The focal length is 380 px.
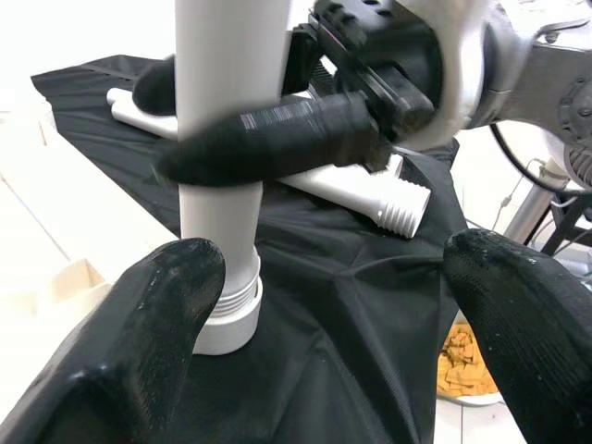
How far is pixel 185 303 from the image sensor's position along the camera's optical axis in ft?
0.25

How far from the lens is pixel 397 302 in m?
0.27

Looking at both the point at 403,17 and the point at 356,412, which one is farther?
the point at 356,412

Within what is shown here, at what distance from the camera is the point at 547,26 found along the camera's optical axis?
14.9 centimetres

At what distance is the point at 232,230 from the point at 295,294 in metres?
0.11

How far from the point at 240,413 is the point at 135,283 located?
15.6 centimetres

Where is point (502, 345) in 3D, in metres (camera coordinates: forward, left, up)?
(0.074, -0.040, -0.024)

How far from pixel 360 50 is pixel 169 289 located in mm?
100

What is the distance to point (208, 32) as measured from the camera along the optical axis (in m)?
0.12

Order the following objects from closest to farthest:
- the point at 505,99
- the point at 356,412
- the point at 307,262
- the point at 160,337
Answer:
the point at 160,337 < the point at 505,99 < the point at 356,412 < the point at 307,262

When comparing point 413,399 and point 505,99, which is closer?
point 505,99

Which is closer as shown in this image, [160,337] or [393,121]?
[160,337]

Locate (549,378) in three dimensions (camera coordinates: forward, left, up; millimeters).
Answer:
(61, -41, -25)

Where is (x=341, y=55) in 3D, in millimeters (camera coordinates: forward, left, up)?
(139, -15, 63)

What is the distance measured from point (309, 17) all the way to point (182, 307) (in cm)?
14.2

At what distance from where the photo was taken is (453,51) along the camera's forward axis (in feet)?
0.42

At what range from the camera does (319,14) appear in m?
0.15

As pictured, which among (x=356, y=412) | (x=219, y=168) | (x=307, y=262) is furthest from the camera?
(x=307, y=262)

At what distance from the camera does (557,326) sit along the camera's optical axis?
6.1 cm

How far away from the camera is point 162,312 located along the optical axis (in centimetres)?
6.6

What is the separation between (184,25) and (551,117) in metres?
0.16

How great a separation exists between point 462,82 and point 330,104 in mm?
53

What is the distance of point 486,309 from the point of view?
0.08 metres
